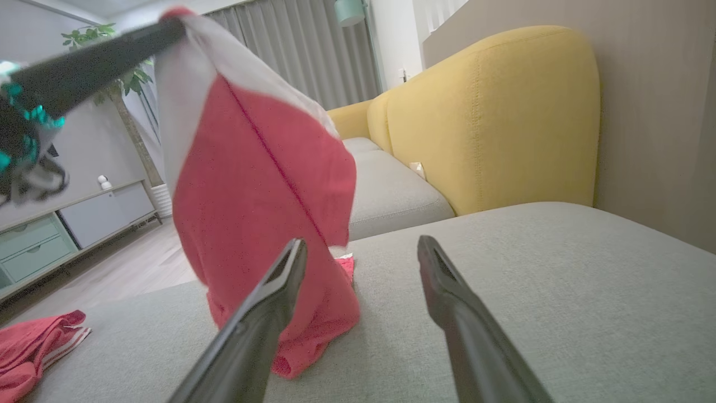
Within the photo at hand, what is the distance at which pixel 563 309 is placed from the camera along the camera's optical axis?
0.818 ft

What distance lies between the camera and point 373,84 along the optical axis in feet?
11.637

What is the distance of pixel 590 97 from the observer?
1.813 ft

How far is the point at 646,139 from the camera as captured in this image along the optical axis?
1.668ft

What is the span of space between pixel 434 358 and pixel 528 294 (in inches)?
4.85

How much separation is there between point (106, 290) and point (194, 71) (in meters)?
2.018

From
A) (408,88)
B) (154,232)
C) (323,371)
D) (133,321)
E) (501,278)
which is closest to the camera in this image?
(323,371)

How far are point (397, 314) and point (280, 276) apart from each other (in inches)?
8.80

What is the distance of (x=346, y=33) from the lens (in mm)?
3330

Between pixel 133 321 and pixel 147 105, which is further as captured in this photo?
pixel 147 105

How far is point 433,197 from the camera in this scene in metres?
0.739

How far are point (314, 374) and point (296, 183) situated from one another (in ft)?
0.564

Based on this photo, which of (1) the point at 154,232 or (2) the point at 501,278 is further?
(1) the point at 154,232

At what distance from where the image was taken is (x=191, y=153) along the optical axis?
0.163m

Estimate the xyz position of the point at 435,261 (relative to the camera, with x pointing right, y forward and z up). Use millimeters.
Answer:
(25, 91, -12)

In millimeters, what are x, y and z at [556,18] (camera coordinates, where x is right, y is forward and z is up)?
(486, 648, 507)

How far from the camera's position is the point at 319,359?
257 mm

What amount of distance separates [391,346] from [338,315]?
0.057m

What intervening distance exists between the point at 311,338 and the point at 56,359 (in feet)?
1.273

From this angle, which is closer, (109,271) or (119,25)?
(109,271)

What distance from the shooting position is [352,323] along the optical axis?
0.919 ft

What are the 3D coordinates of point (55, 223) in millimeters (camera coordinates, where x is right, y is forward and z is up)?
(-2103, 1820, 5)

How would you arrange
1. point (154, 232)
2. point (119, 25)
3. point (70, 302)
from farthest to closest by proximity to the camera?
point (119, 25) → point (154, 232) → point (70, 302)
